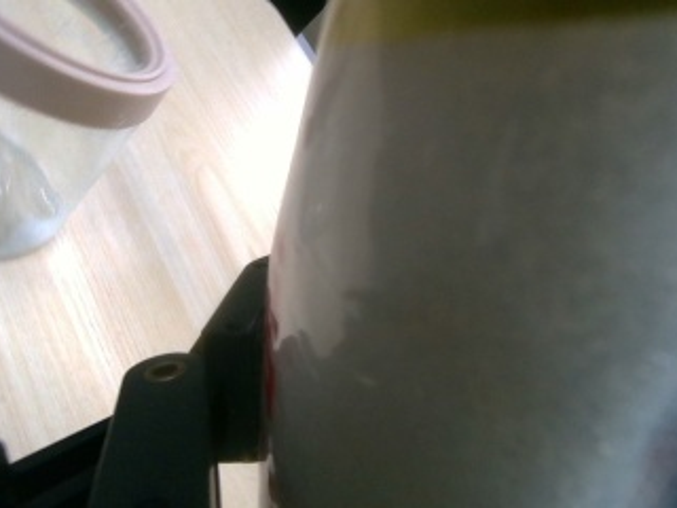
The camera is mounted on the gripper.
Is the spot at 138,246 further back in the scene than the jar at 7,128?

yep

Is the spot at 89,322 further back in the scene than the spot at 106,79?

yep

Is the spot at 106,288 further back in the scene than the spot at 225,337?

yep

